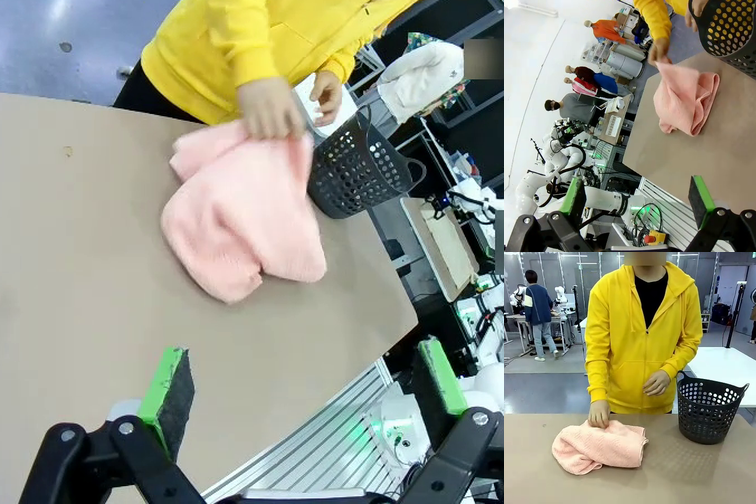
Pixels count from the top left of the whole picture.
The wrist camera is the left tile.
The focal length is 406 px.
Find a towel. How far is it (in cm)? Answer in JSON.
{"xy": [248, 208], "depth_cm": 62.1}
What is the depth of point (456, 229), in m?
2.604
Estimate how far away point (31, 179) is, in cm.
43.3
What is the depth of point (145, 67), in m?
0.786
